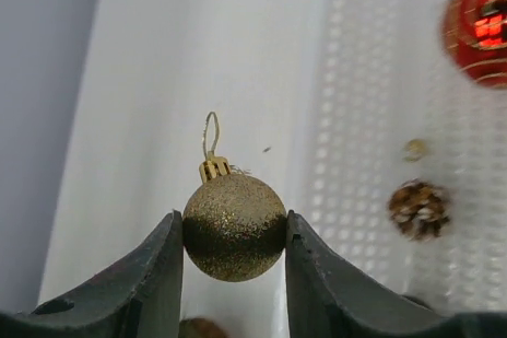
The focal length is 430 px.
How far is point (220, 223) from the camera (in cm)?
13.8
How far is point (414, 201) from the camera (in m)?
0.291
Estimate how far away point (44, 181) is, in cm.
79.4
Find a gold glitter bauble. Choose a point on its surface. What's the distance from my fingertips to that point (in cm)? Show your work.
Where the fingertips would meet: at (238, 222), depth ~ 14.9 cm
Gold glitter bauble: at (235, 218), depth ~ 13.8 cm
Ahead = object depth - fingertip depth = 13.8 - 14.9 = -1.1 cm
Right of the fingertips ~ -0.1 cm
Down from the fingertips ~ -0.3 cm
Straight-line distance = sqrt(ahead**2 + right**2 + down**2) = sqrt((-1.1)**2 + (-0.1)**2 + (-0.3)**2) = 1.1 cm
